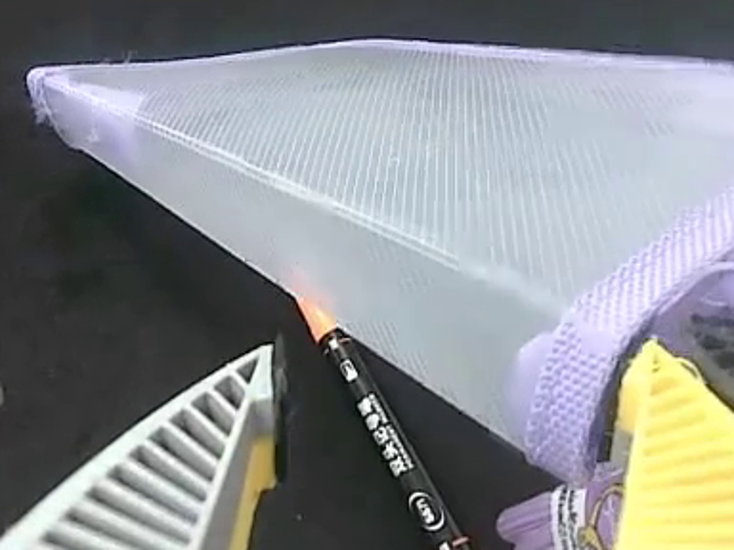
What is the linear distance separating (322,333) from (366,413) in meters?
0.03

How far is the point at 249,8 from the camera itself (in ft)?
1.10

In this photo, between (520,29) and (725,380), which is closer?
(725,380)

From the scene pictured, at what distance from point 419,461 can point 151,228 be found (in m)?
0.11

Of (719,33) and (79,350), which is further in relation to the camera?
(719,33)

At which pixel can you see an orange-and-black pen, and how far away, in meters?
(394, 463), 0.260 meters

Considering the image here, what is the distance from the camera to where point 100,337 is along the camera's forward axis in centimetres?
25.9

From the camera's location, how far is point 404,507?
25.5 cm

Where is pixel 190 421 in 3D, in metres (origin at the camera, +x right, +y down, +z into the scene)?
(-0.023, 0.019, 0.114)

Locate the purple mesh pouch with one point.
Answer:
[513, 174]

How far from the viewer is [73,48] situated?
0.32 meters

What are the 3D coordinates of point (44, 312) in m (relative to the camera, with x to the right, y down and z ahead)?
(-0.095, 0.011, 0.261)

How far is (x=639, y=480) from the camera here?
101 mm

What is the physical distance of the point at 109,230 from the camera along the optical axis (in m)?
0.28

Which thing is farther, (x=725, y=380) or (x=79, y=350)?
(x=79, y=350)

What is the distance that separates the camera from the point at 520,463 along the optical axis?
26.5cm

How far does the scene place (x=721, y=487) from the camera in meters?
0.10

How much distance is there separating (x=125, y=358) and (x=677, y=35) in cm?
26.2

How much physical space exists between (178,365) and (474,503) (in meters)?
0.10
